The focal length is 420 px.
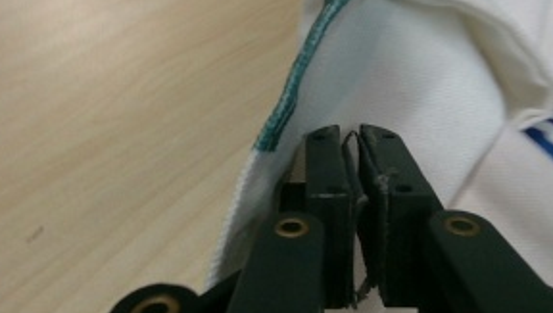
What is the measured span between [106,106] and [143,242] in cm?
8.4

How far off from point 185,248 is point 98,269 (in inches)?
1.62

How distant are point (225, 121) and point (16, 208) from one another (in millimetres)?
113

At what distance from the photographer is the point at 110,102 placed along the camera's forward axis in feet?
0.81

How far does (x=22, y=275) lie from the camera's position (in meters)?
0.21

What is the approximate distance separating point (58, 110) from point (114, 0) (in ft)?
0.27

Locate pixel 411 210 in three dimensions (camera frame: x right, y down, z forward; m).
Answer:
(0.025, 0.010, 0.075)

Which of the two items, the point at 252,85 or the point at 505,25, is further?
the point at 252,85

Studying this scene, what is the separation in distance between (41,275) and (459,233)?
8.10 inches

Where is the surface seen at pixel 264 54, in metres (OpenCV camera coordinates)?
(-0.007, -0.061, 0.250)

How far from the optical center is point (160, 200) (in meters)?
0.22

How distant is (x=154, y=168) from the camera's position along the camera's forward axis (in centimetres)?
22.7

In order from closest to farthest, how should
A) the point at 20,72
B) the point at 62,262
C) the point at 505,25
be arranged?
the point at 505,25 → the point at 62,262 → the point at 20,72

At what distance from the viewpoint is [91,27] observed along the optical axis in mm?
271

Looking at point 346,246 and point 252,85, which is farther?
point 252,85

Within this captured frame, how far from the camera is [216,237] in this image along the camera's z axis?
8.22 inches

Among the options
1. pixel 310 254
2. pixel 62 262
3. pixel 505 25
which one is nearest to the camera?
pixel 310 254

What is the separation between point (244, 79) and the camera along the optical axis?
0.24 meters

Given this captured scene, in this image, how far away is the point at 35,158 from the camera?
0.778 ft

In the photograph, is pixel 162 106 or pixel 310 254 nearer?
pixel 310 254

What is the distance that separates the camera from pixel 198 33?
261mm

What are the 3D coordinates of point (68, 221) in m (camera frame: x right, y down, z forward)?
(-0.103, 0.032, 0.221)

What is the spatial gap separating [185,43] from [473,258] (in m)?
0.23
